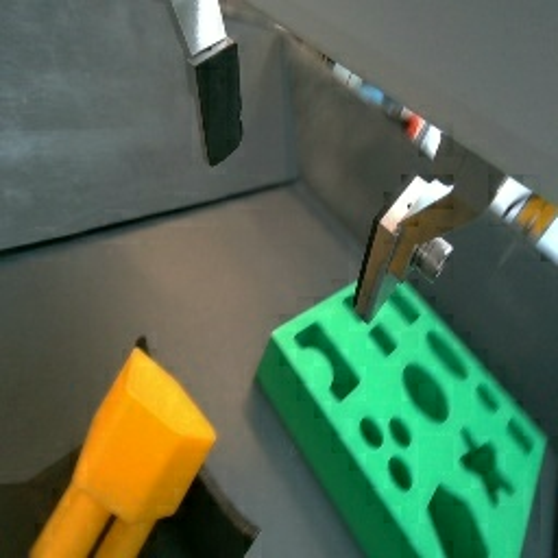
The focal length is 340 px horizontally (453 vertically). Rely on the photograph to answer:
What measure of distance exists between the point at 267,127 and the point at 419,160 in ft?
0.806

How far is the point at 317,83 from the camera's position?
0.589 meters

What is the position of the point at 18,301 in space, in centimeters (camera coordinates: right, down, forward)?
(-21.9, 1.5, 29.0)

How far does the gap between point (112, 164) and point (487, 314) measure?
514mm

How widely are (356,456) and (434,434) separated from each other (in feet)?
0.314

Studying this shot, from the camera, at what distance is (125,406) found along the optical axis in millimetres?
157

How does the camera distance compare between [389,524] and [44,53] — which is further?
[44,53]

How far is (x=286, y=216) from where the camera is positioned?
0.538 meters

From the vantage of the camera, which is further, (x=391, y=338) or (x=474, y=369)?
(x=474, y=369)

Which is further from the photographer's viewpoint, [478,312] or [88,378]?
[478,312]

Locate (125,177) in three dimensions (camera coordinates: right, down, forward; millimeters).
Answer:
(-170, -88, 390)

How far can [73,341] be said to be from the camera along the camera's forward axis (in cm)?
29.0

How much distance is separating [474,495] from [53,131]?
0.470 metres

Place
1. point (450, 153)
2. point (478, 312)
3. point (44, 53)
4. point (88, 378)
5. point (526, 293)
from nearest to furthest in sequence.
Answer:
point (450, 153)
point (88, 378)
point (44, 53)
point (526, 293)
point (478, 312)

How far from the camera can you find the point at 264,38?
0.573 m

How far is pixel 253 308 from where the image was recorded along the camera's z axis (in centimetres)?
39.5

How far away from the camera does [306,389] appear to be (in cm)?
29.3

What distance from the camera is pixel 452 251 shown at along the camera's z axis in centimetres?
49.7

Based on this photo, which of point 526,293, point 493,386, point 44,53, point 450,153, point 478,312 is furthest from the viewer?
point 478,312

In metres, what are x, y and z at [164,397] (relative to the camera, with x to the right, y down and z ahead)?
(-0.057, 0.047, 0.180)

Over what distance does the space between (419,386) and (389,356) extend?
51mm

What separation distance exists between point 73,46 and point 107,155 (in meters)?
0.089

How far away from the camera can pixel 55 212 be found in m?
0.337
